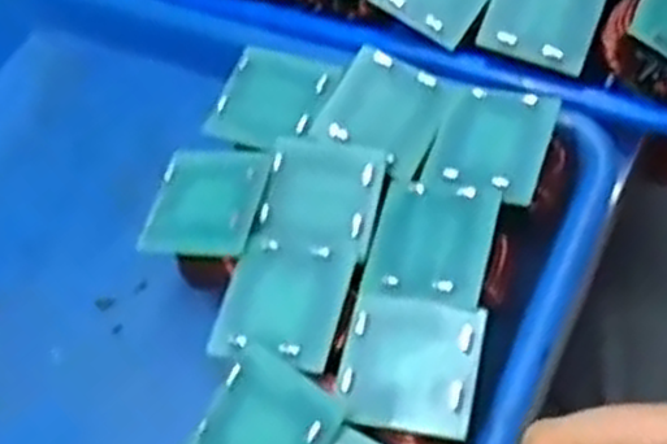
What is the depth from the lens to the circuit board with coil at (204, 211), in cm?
37.0
